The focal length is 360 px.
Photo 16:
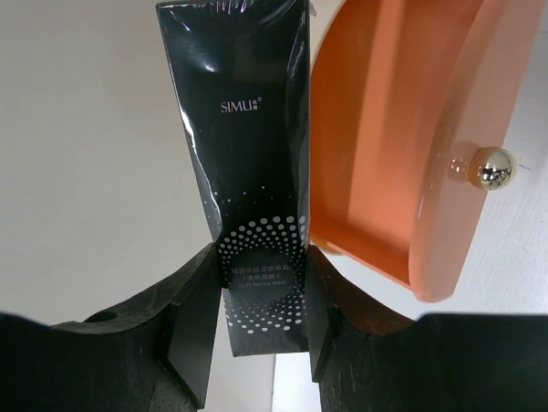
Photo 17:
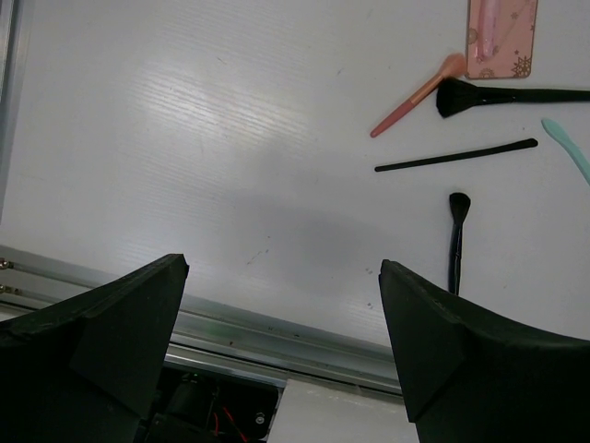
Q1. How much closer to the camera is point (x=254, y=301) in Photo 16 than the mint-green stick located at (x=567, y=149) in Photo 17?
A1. 243 mm

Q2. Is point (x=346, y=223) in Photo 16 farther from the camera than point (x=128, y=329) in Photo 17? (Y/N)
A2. Y

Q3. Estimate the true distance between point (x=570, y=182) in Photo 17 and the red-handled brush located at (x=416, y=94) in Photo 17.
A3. 204 mm

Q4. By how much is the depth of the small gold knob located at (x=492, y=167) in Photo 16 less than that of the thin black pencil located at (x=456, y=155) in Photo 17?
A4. 206 mm

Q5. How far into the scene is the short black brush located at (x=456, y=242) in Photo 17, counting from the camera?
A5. 402 mm

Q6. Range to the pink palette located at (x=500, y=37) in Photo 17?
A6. 361 mm

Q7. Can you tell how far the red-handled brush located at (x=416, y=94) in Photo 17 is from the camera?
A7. 366 mm

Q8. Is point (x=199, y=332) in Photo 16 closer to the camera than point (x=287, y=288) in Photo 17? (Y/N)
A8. Y

